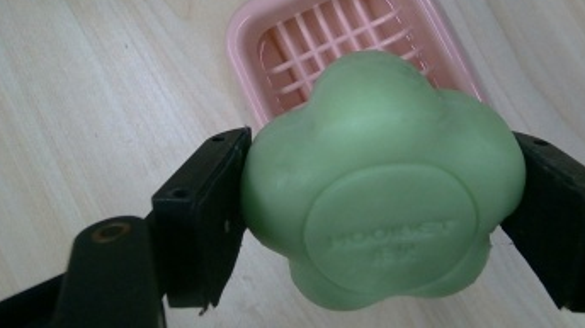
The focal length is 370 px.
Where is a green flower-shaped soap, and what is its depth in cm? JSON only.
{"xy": [381, 194], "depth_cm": 6.8}
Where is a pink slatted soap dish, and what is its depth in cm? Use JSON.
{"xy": [351, 26], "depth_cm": 16.2}
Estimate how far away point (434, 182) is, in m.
0.07
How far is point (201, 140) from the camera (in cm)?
17.8
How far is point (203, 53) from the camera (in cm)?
18.1
